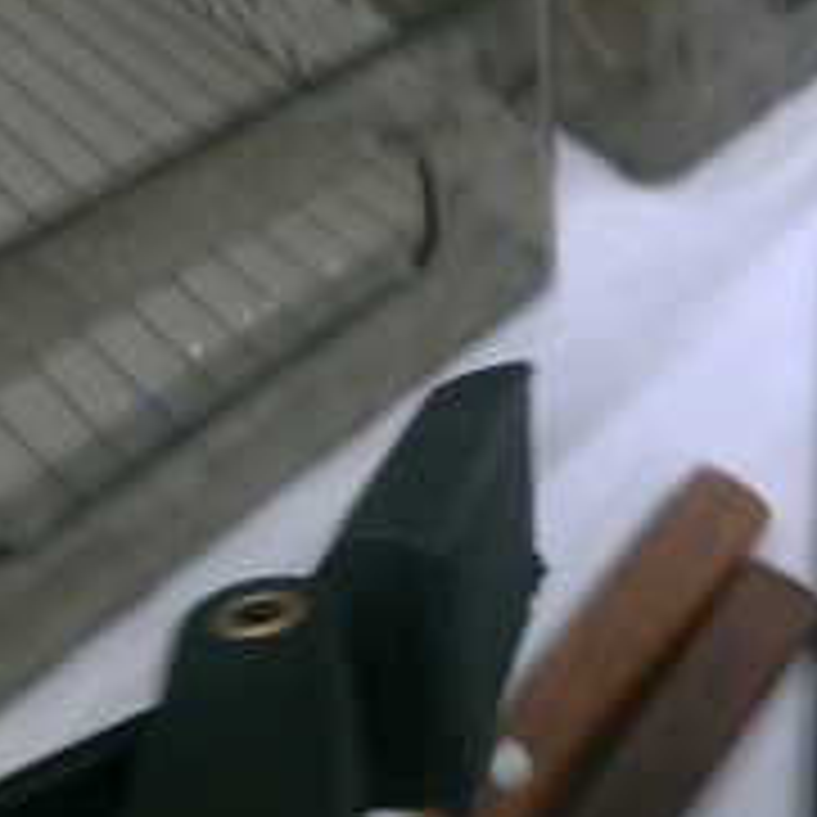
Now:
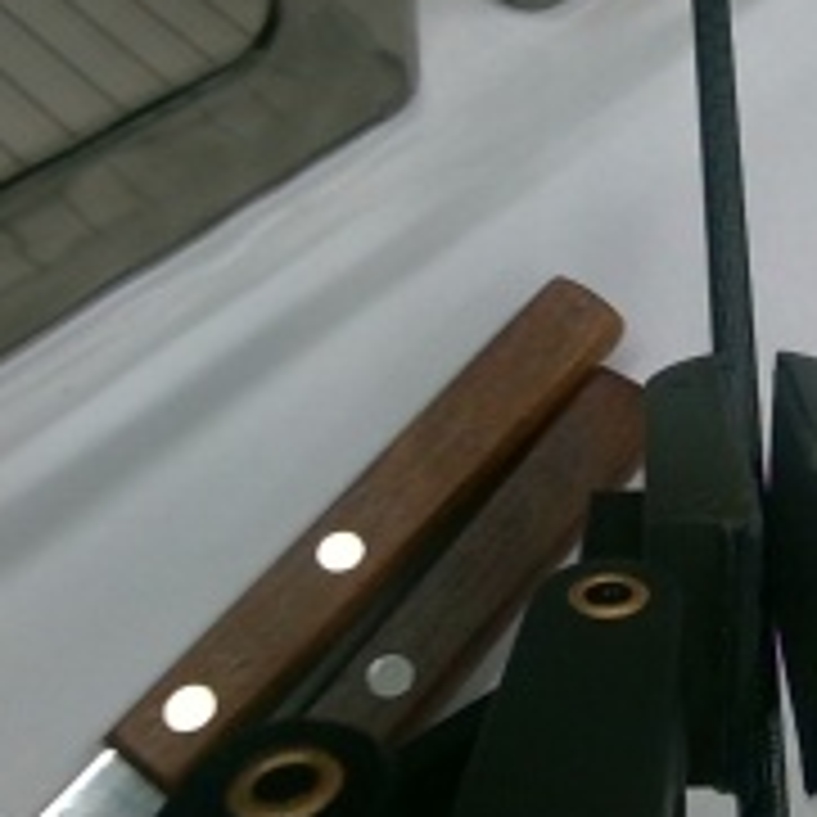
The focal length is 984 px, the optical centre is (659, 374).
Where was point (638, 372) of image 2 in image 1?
[784, 558]
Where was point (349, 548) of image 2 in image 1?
[518, 767]
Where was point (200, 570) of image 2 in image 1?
hidden
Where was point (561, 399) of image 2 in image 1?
[712, 595]
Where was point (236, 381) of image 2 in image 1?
hidden
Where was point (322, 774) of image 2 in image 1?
on the gripper
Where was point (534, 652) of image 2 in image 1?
on the gripper
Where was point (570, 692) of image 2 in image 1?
on the gripper
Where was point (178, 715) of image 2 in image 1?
out of view
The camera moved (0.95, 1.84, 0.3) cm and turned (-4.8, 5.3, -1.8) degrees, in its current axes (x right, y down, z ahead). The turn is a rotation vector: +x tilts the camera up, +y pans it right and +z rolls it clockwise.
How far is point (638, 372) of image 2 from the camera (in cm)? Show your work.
In image 1: (784, 558)
Lens distortion: small
Corrected for the turn = (784, 558) rotated by (4.8, -5.3, 1.8) degrees = (687, 475)
Parallax in y = 475 - 372 = 103 px
Pixels from centre = 475 - 374 = 101 px
Depth = (focal length * move down - pixels from centre * move ahead) / parallax = (984 * 1.84 - 101 * 0.3) / 103 = (1810.56 - 30.3) / 103 = 1780.26 / 103 = 17.3 cm
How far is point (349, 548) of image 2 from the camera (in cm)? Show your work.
In image 1: (518, 767)
Lens distortion: small
Corrected for the turn = (518, 767) rotated by (4.8, -5.3, 1.8) degrees = (418, 674)
Parallax in y = 674 - 548 = 126 px
Pixels from centre = 674 - 374 = 300 px
Depth = (focal length * move down - pixels from centre * move ahead) / parallax = (984 * 1.84 - 300 * 0.3) / 126 = (1810.56 - 90) / 126 = 1720.56 / 126 = 13.7 cm
